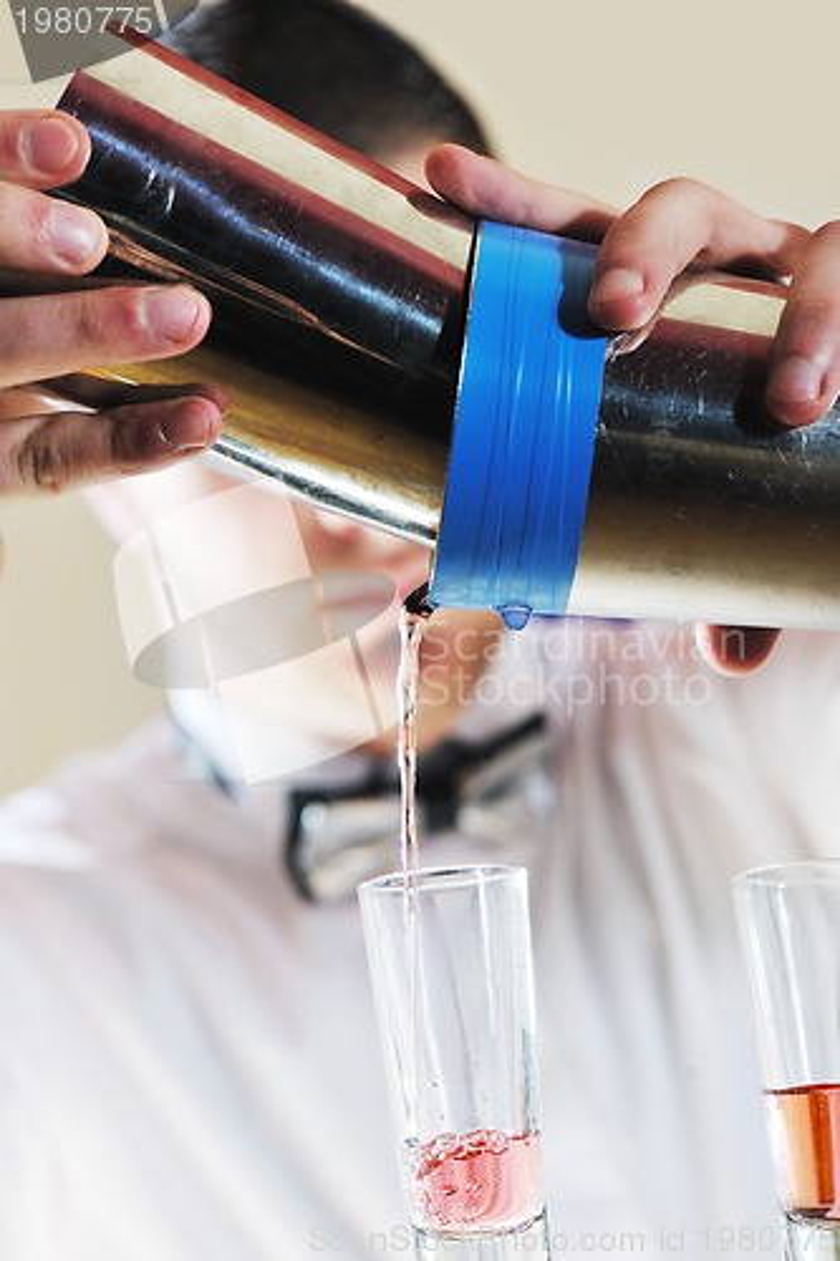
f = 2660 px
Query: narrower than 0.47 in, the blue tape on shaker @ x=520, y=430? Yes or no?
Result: No
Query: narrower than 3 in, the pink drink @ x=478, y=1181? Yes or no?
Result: Yes
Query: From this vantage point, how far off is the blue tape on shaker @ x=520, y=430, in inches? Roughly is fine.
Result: Estimated at 22 in.
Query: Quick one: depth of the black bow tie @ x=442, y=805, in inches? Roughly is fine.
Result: Around 47 in.
